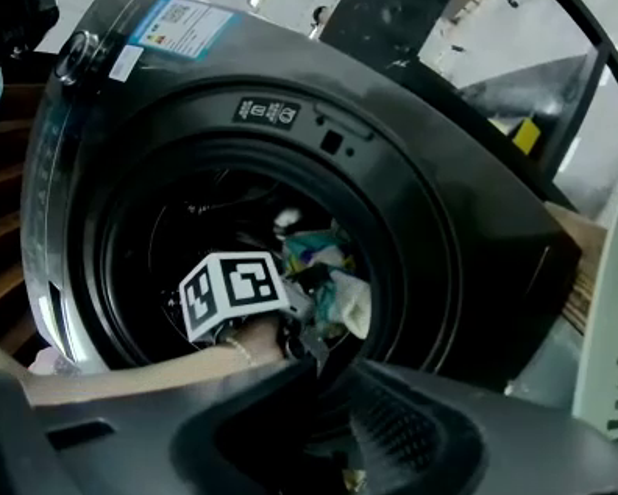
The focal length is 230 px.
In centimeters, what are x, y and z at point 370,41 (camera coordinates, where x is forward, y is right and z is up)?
(27.9, 8.4, 31.3)

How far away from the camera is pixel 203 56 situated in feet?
0.56

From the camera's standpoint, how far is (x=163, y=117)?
195mm

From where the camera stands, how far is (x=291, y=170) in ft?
0.70

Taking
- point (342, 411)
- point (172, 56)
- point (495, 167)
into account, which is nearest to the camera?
point (172, 56)

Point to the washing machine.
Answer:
[478,249]

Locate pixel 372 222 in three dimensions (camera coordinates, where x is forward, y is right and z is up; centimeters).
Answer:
(22.8, 6.3, 2.5)

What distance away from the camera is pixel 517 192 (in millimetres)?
211

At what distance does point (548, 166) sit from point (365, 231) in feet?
1.55

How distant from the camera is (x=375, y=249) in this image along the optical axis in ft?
0.78

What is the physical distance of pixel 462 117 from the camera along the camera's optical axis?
1.063 feet

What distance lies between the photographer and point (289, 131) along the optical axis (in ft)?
0.66

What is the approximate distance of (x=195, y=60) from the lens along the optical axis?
0.567ft

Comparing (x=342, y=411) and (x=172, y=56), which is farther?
(x=342, y=411)

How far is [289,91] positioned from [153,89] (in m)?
0.13

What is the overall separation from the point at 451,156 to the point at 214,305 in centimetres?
26.7

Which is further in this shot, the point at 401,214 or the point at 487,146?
the point at 487,146

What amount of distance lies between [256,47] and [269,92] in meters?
0.05
